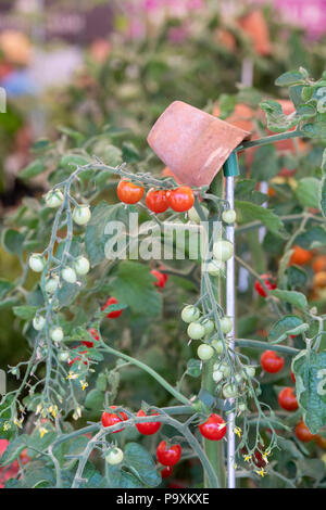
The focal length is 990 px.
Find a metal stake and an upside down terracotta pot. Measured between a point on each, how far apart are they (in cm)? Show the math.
Metal stake: at (230, 313), depth ~ 103.5 cm
Upside down terracotta pot: at (193, 142), depth ~ 100.8 cm
Difference across the image ~ 17.9 cm
Depth difference = 103.5 - 100.8 = 2.7 cm
Total distance = sqrt(difference across the image**2 + depth difference**2) = sqrt(17.9**2 + 2.7**2) = 18.1 cm
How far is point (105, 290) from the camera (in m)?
1.231
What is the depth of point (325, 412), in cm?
96.6
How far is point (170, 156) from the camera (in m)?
1.022
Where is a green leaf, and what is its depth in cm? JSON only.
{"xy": [99, 229], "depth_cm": 104.4}
